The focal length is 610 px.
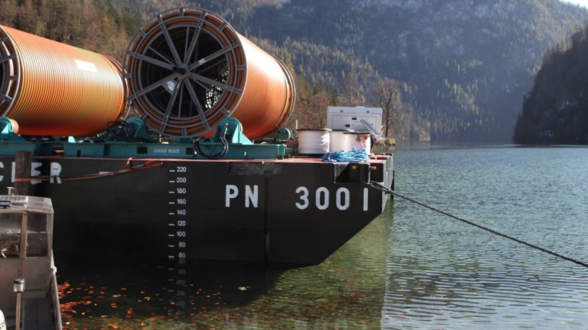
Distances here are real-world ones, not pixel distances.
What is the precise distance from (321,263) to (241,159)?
310cm

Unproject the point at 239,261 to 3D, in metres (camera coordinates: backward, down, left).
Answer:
(-11.55, 1.82, 1.02)

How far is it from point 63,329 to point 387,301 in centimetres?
527

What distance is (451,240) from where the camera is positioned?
17.0 metres

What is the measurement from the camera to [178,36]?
43.6 ft

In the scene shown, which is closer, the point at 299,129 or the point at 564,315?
the point at 564,315

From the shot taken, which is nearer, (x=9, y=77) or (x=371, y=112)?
(x=9, y=77)

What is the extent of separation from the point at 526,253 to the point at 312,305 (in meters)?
7.35

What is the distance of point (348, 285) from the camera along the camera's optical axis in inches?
462

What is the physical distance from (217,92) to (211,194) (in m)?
2.80

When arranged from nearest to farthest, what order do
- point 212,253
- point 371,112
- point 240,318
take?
point 240,318, point 212,253, point 371,112

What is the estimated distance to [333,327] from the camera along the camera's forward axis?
9.20m

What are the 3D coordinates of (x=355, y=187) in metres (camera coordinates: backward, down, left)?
(-10.75, 0.40, -1.08)

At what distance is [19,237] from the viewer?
28.4ft

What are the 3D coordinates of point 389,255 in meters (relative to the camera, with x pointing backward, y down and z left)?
(-15.03, 2.23, -2.35)

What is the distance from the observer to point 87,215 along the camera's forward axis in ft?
39.2

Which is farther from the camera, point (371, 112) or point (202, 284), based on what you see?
point (371, 112)

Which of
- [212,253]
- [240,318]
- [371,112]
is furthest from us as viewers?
[371,112]

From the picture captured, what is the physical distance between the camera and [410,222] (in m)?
21.0

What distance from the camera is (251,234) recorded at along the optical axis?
37.2ft

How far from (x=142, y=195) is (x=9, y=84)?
14.0 ft

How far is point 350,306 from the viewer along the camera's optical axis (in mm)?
10297

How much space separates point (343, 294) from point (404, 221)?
10.5 m
